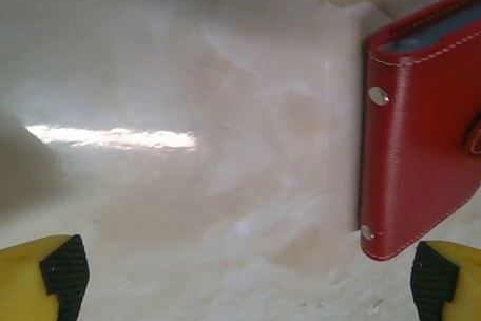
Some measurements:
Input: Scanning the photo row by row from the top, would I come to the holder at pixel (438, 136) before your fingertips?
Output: yes
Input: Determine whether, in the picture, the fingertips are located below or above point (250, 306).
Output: above
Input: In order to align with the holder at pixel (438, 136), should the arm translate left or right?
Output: right
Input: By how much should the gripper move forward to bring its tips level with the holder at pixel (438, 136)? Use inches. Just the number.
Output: 2.6
